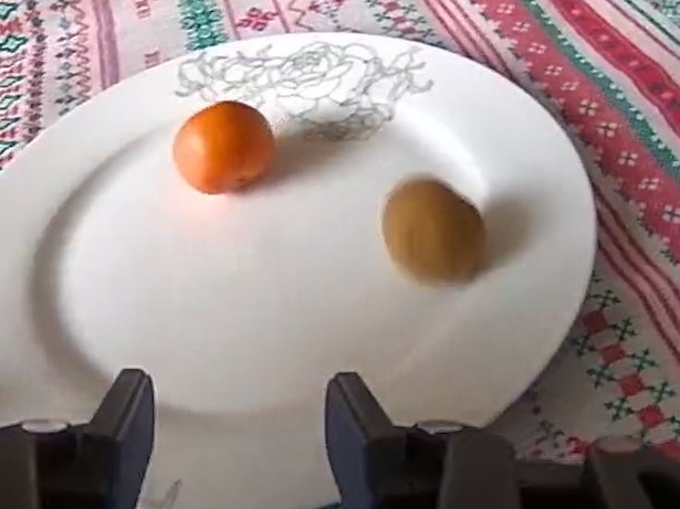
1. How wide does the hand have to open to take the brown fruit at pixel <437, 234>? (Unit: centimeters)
3.0 cm.
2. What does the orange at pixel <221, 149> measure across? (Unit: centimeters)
3.4 cm.
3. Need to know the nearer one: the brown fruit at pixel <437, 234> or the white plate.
The brown fruit.
